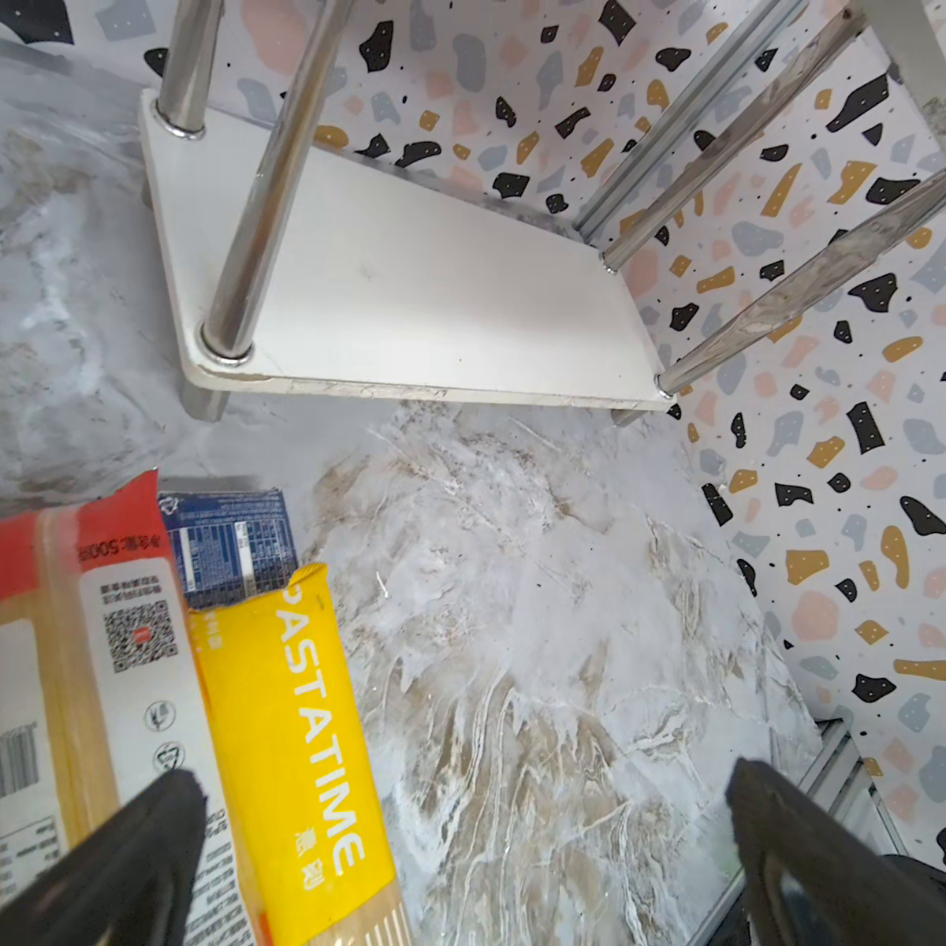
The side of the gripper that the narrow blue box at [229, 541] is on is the left.
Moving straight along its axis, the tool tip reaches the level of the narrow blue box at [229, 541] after 18.7 cm.
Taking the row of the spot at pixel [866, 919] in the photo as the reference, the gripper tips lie above it.
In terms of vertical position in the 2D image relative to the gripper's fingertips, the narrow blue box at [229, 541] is further up.
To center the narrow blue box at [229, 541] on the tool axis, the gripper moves 12.6 cm left and 6.1 cm down.
